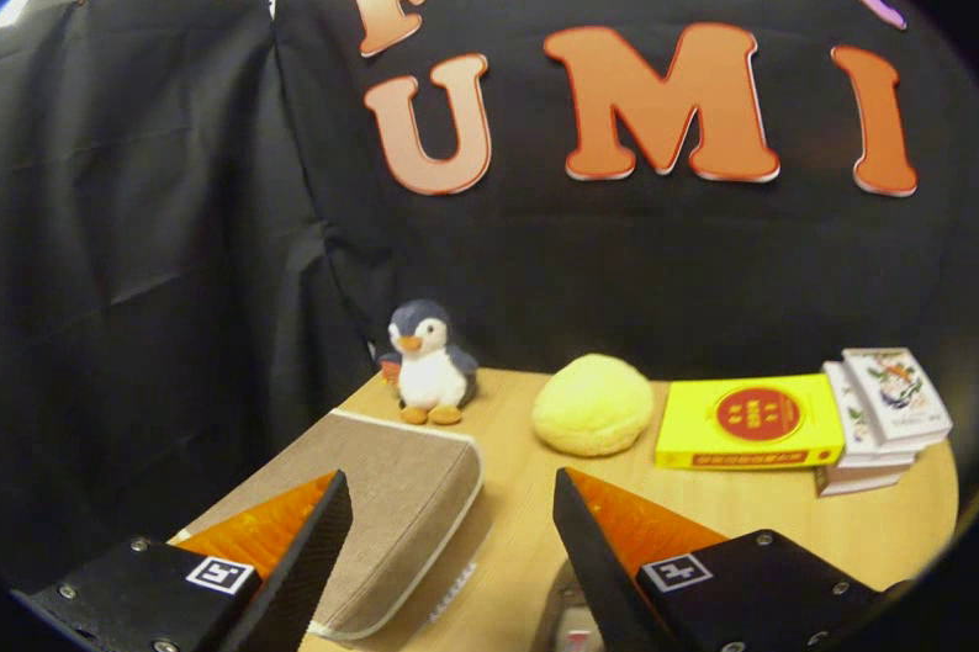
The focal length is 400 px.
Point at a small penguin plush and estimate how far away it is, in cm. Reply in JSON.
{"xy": [438, 367], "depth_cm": 67.0}
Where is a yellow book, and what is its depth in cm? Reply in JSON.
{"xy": [739, 423], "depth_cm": 43.3}
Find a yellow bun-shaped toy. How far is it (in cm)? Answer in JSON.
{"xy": [597, 398], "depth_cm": 50.8}
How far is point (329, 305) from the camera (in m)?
1.06
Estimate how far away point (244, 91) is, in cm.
85.7
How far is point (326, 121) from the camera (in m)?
0.92
